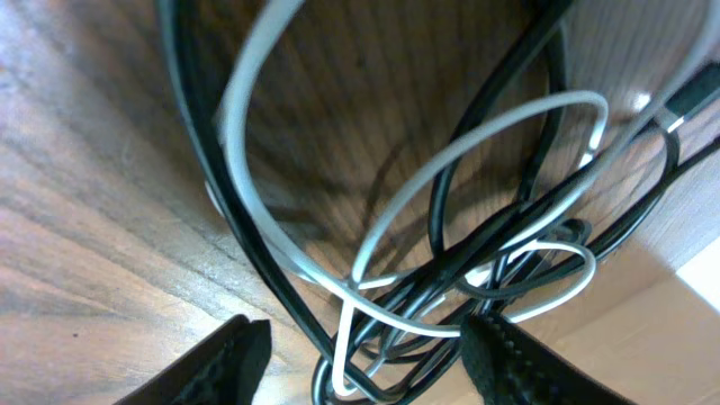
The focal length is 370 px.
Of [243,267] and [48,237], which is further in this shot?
[243,267]

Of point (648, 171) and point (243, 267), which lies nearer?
point (243, 267)

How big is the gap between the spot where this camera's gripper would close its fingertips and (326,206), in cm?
3.4

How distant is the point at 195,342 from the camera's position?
0.398 feet

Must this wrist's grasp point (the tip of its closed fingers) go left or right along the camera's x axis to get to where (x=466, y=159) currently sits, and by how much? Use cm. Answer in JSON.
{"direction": "right", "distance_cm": 3.1}

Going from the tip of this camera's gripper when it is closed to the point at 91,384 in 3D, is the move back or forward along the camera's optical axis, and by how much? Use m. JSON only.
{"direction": "forward", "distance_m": 0.019}

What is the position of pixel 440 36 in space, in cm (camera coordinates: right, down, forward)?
(1.5, -3.3, 7.1)

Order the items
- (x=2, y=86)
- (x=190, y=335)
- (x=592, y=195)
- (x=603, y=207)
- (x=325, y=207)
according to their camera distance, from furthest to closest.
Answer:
(x=603, y=207) → (x=592, y=195) → (x=190, y=335) → (x=325, y=207) → (x=2, y=86)

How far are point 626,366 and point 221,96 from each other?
2.693 feet

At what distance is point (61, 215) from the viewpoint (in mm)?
66

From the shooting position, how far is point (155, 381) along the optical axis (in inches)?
2.38

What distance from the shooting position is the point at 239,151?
2.61 inches

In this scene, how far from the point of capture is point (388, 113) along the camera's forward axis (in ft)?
0.263

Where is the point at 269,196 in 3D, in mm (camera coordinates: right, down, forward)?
(-22, -2, 84)

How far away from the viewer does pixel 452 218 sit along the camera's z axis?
5.15 inches

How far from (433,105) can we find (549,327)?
0.519 metres

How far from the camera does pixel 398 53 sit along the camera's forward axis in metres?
0.070

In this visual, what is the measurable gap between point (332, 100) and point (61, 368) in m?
0.107

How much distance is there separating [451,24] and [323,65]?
2.6cm

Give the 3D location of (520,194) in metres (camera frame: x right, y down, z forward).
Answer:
(0.057, -0.003, 0.132)

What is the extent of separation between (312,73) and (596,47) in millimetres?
77

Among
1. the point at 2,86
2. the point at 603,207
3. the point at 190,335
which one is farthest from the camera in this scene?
the point at 603,207

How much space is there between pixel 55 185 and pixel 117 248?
2.0 cm

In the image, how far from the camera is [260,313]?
0.125m

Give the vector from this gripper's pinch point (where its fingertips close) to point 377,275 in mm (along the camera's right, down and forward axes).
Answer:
(7, -7, 43)

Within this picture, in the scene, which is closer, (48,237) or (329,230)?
(48,237)

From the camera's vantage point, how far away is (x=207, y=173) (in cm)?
6.6
